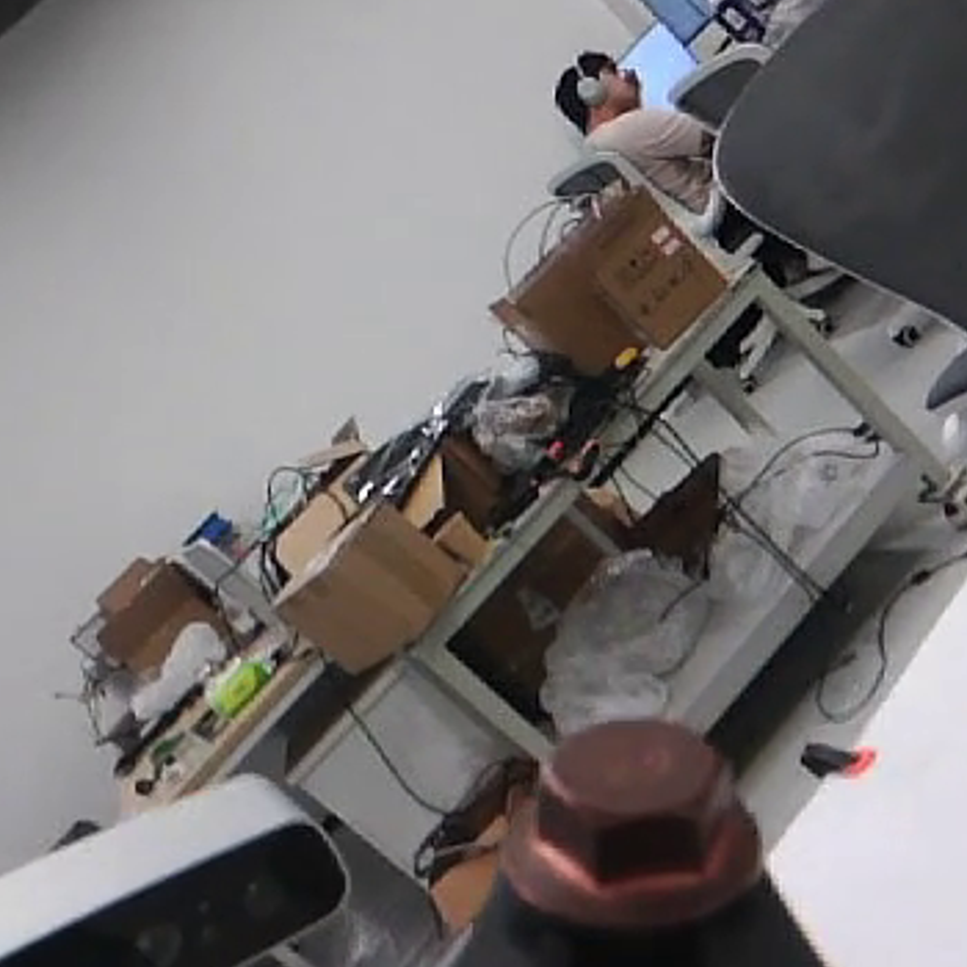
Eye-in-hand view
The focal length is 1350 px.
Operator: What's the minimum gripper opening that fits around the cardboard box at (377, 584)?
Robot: 26.4 cm
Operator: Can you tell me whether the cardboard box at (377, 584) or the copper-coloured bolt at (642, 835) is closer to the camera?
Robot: the copper-coloured bolt
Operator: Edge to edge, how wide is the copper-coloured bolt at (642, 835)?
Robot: 1.8 cm
